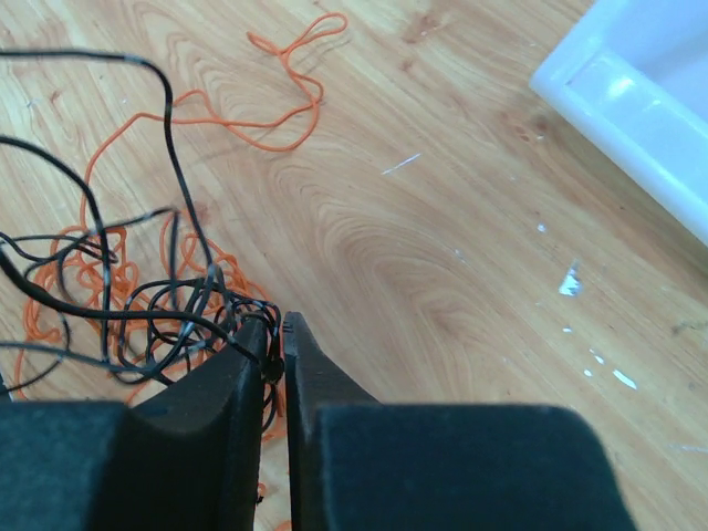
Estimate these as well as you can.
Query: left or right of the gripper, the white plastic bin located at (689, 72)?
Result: Right.
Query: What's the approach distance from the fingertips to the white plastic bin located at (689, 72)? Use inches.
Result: Around 5.7 in.
